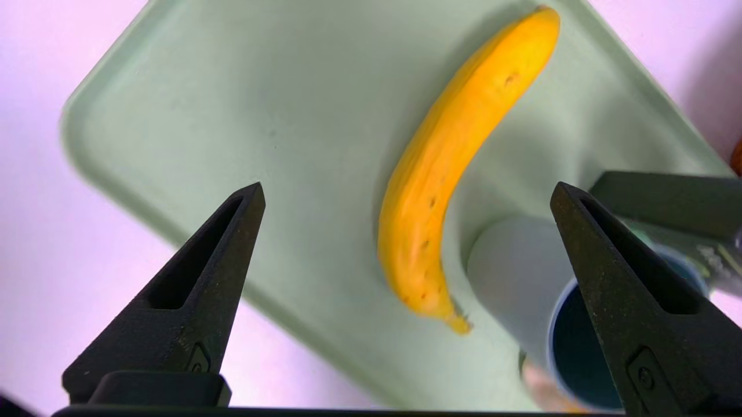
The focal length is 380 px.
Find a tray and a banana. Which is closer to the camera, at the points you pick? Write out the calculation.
Tray: at (274, 91), depth ≈ 21.7 cm
Banana: at (485, 88), depth ≈ 19.3 cm
Compare the depths: 19.3 < 21.7
Closer: banana
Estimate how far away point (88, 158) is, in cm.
21.0
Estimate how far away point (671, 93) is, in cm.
24.8
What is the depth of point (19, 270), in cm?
21.6
